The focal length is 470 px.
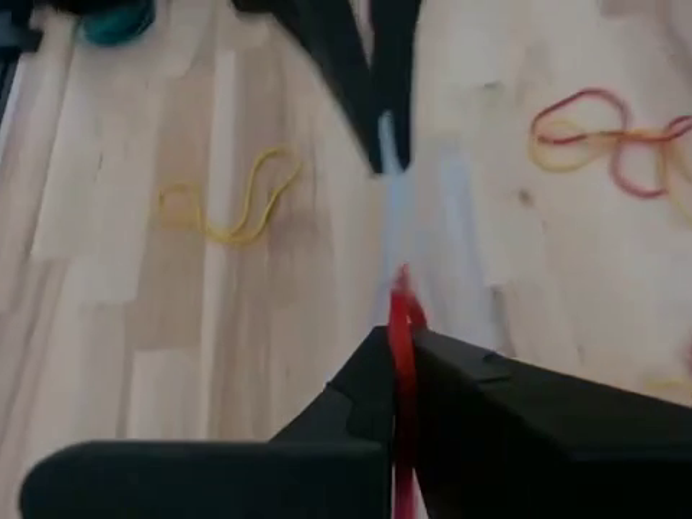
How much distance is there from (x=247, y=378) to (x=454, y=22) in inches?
12.42

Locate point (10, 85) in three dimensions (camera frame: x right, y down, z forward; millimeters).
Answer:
(-294, -152, 407)

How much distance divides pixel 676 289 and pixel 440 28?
0.257 m

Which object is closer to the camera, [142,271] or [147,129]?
[142,271]

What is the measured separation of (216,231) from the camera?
12.73 inches

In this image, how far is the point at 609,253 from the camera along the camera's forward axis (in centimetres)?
28.5

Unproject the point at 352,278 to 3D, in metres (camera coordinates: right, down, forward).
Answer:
(0.004, 0.012, 0.298)

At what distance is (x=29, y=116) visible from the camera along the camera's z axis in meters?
0.390

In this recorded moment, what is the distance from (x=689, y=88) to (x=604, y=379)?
0.220 metres

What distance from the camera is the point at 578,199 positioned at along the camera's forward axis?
0.989 ft

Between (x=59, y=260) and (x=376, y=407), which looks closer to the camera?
(x=376, y=407)

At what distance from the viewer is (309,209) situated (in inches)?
12.67

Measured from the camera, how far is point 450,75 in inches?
13.92

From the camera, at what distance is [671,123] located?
314mm

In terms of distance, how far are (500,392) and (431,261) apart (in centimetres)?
23.7

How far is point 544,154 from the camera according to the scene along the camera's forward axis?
0.317 metres

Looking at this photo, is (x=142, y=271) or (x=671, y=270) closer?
(x=671, y=270)

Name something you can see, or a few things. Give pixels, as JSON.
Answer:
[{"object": "red rubber band", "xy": [400, 325]}]
